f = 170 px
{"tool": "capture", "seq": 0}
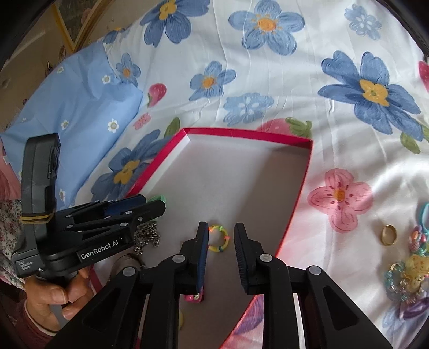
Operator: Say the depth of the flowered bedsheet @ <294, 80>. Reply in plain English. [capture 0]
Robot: In camera coordinates, the flowered bedsheet @ <294, 80> has a depth of 294 mm.
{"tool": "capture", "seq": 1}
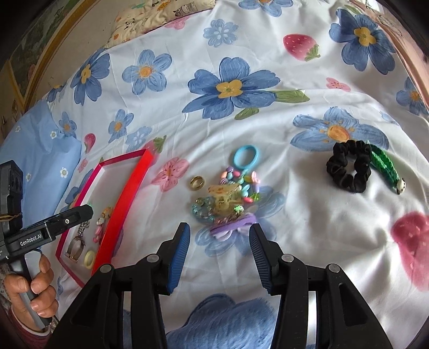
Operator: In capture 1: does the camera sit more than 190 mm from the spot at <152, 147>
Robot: yes
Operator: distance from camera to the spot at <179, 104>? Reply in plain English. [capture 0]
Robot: The spot at <179, 104> sits 433 mm from the camera.
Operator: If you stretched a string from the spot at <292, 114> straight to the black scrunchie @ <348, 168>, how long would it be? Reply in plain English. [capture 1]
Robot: The distance of the spot at <292, 114> from the black scrunchie @ <348, 168> is about 166 mm.
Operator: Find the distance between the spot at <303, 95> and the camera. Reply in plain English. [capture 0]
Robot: The distance from the camera to the spot at <303, 95> is 268 mm.
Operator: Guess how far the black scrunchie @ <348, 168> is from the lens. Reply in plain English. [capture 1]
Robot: From where the picture was taken, the black scrunchie @ <348, 168> is about 150 mm away.
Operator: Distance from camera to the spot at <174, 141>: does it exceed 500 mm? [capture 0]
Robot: no
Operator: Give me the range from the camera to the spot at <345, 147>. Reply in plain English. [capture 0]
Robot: The camera sees the spot at <345, 147> at a depth of 174 mm.
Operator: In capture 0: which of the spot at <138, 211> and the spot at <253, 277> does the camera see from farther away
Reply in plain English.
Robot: Between the spot at <138, 211> and the spot at <253, 277>, the greater distance from the camera belongs to the spot at <138, 211>.
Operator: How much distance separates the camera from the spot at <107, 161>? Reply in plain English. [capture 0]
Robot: The spot at <107, 161> lies at roughly 443 mm from the camera.
